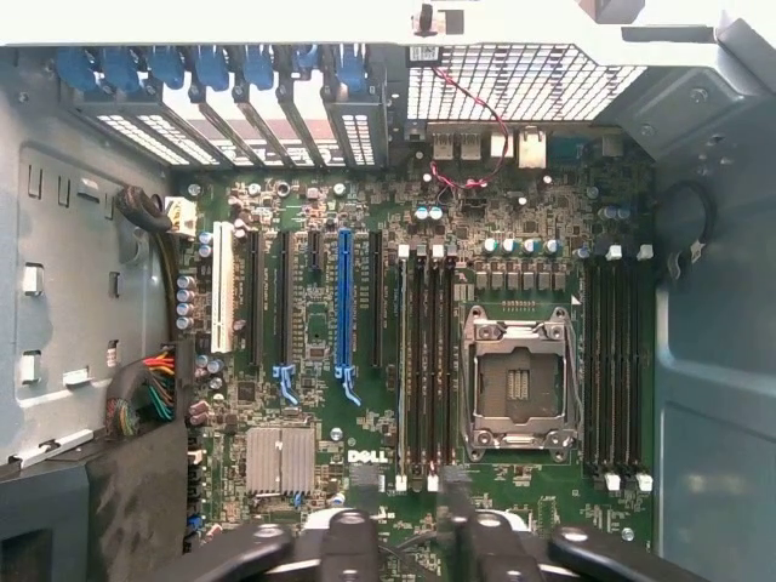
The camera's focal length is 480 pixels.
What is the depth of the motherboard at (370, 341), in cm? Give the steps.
Actual size ≈ 31.0 cm
Opposite edges: (196, 341), (652, 343)
Apparent size = √((652 − 196)² + (343 − 341)²) = 456 px
Depth = focal length × actual size / apparent size = 480 × 31.0 / 456 = 32.6 cm
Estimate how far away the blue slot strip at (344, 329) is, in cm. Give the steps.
Actual size ≈ 11.0 cm
Opposite edges: (339, 231), (348, 398)
Apparent size = √((348 − 339)² + (398 − 231)²) = 167 px
Depth = focal length × actual size / apparent size = 480 × 11.0 / 167 = 31.6 cm
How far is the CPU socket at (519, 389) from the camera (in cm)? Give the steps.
Actual size ≈ 8.5 cm
Opposite edges: (519, 448), (521, 321)
Apparent size = √((521 − 519)² + (448 − 321)²) = 127 px
Depth = focal length × actual size / apparent size = 480 × 8.5 / 127 = 32.1 cm
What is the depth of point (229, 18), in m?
0.178
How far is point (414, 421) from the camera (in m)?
0.322
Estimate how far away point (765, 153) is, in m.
0.226
